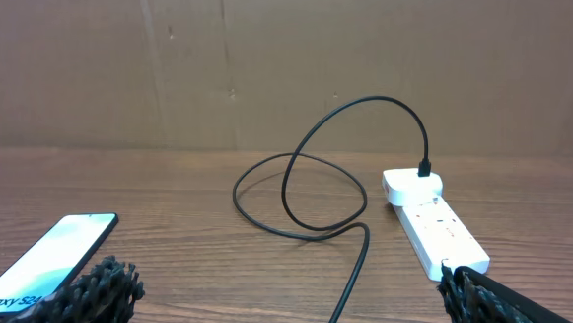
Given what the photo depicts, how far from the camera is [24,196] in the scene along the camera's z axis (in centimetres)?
51.2

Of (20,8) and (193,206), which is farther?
(20,8)

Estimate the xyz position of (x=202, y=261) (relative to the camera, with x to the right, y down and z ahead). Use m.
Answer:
(-0.095, 0.113, 0.363)

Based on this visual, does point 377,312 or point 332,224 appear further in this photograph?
point 332,224

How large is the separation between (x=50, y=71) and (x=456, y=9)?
0.746m

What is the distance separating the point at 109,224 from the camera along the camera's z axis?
0.420 m

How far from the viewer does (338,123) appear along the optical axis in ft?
1.974

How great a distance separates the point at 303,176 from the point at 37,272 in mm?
363

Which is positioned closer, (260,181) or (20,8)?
(260,181)

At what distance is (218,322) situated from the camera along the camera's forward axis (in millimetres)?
291

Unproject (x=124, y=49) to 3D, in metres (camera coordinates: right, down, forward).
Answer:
(-0.297, -0.205, 0.594)

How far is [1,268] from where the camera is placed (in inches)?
14.39

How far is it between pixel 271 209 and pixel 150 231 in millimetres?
161

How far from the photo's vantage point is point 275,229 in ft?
1.335

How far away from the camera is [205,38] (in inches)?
22.26

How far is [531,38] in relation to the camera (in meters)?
0.500

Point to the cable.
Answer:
(322,180)

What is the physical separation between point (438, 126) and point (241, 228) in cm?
40.6
